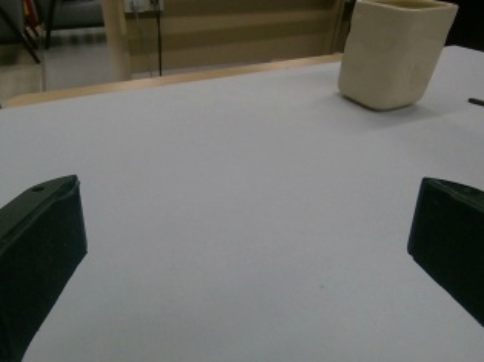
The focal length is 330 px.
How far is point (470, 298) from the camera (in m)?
0.075
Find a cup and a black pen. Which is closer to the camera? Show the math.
Cup: pixel (398, 26), depth ≈ 32.9 cm
Black pen: pixel (475, 102), depth ≈ 41.0 cm
Depths: 32.9 < 41.0
Answer: cup
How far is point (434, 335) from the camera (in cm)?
16.6
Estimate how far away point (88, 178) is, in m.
0.273
